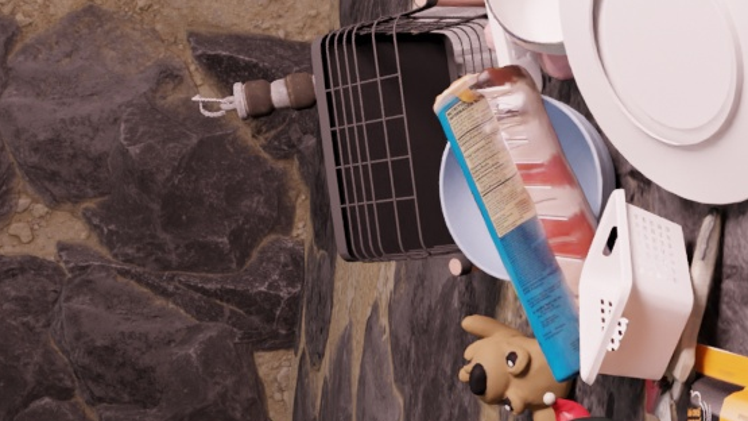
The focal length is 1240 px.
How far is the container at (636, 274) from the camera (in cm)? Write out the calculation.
Opposite edges: (621, 189), (624, 377)
Physical span ≈ 12.1 cm
Span in pixels = √((624 − 621)² + (377 − 189)²) = 188 px
Depth = focal length × physical span ÷ span in pixels = 1240 × 12.1 ÷ 188 = 79.8 cm
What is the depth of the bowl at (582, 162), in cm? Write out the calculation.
Opposite edges: (449, 234), (598, 130)
Physical span ≈ 14.6 cm
Span in pixels = √((598 − 449)² + (234 − 130)²) = 182 px
Depth = focal length × physical span ÷ span in pixels = 1240 × 14.6 ÷ 182 = 99.5 cm
